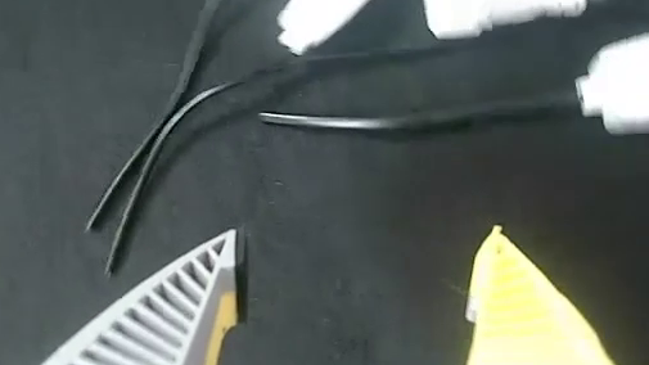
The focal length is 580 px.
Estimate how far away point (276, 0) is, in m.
0.272
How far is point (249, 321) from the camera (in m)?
0.236
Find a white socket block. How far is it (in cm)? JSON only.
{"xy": [647, 82], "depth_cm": 21.7}
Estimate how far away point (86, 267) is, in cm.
25.4
